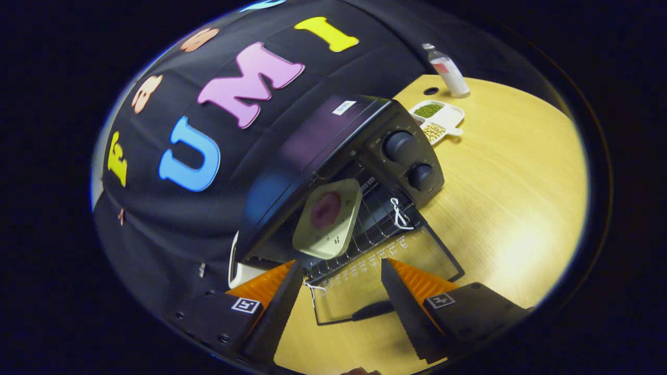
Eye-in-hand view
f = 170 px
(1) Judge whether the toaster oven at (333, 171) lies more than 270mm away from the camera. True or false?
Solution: false
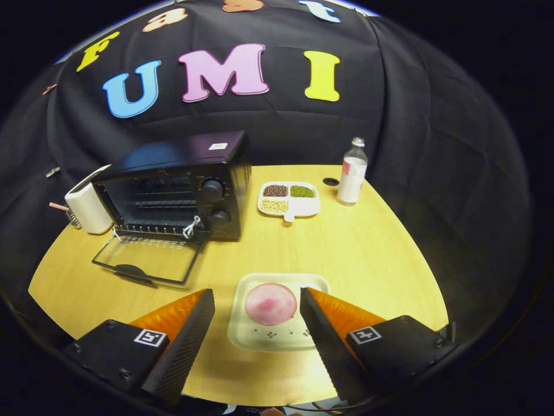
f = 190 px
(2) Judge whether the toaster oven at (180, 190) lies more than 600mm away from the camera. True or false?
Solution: false
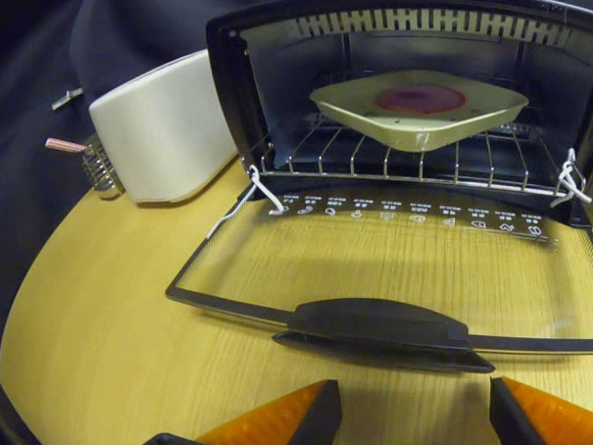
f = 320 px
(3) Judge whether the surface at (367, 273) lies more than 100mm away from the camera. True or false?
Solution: true
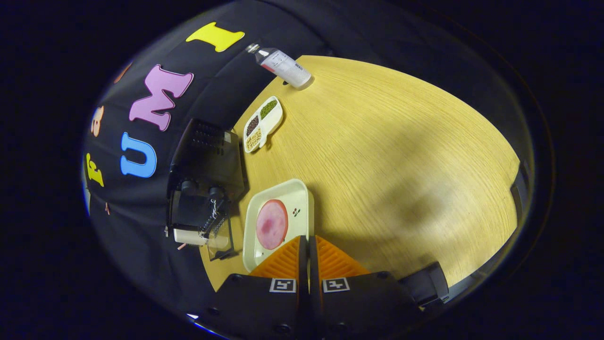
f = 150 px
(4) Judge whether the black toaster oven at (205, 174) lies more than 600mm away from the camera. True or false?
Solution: false
